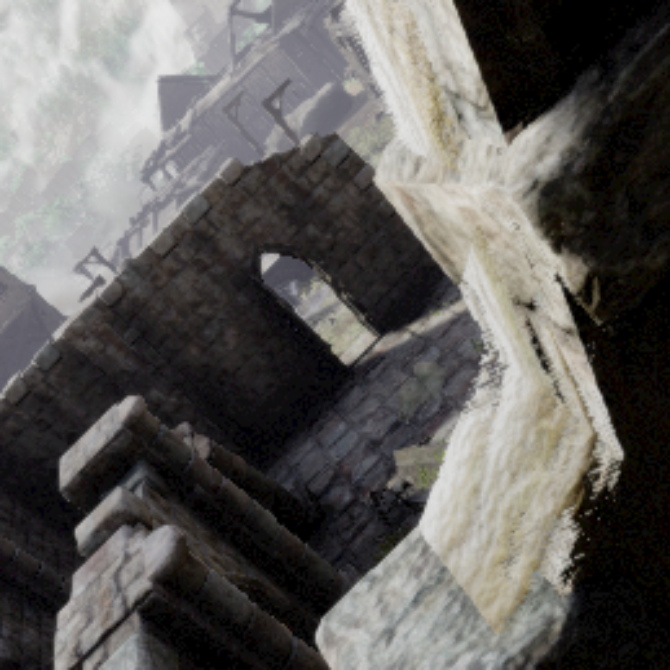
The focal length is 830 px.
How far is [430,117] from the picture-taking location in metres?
1.89

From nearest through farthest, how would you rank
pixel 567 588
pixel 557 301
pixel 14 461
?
pixel 557 301
pixel 567 588
pixel 14 461

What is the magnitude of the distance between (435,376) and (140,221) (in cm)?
4677

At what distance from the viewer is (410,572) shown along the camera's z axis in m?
2.47

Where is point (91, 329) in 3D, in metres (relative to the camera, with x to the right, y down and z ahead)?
(-5.96, 0.00, 20.85)

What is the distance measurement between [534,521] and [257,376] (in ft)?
67.8

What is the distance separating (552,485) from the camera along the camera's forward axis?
7.23 feet

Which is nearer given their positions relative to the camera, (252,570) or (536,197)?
(536,197)

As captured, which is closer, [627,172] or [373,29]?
[627,172]

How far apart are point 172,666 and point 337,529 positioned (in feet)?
37.2

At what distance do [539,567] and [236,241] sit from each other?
66.0 feet

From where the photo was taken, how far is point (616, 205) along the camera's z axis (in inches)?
68.3

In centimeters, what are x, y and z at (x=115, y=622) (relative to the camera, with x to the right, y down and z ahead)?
(-196, 255, 700)

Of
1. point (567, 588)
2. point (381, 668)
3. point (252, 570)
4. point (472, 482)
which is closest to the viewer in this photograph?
point (567, 588)

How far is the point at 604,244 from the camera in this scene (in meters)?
1.75

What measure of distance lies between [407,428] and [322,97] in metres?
41.7

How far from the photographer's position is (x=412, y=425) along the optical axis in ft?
61.0

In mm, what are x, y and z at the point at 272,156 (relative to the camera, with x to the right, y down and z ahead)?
(-1495, -4098, 21614)

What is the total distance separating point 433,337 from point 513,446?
19054 millimetres

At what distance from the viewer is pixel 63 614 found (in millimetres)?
7972

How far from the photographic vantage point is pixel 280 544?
12.7 m

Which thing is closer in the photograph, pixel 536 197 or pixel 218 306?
pixel 536 197

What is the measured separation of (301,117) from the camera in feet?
187
